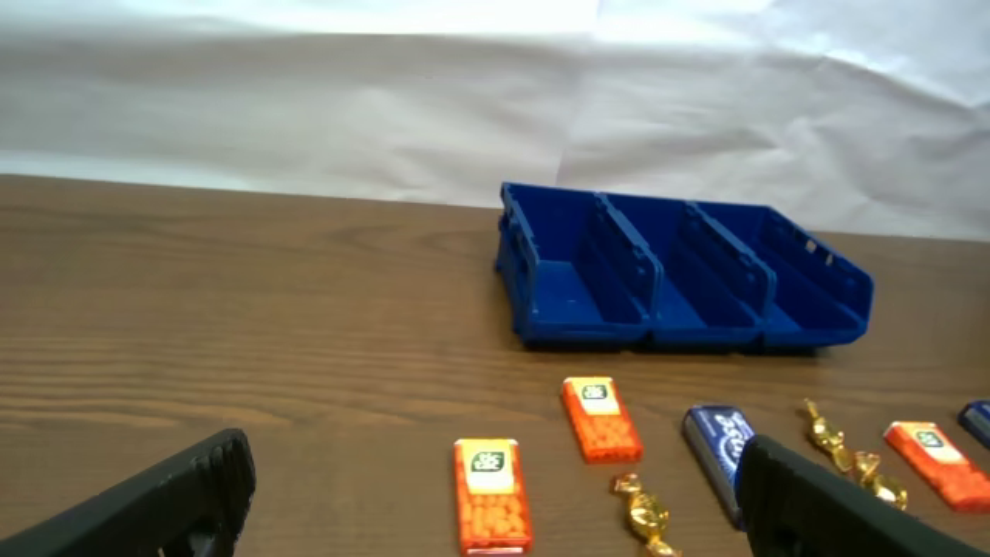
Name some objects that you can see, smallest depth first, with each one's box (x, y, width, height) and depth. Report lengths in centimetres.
orange candy box: [455, 439, 77, 116]; 26.6 cm
gold wrapped candy: [613, 473, 69, 84]; 27.7 cm
dark blue candy box: [682, 405, 73, 124]; 31.8 cm
orange candy box: [562, 378, 82, 85]; 32.4 cm
gold wrapped candy: [804, 399, 104, 112]; 32.9 cm
orange candy box: [885, 421, 105, 91]; 33.7 cm
blue plastic bin: [698, 203, 176, 145]; 45.3 cm
blue plastic bin: [605, 195, 170, 153]; 45.8 cm
blue plastic bin: [497, 184, 162, 163]; 51.8 cm

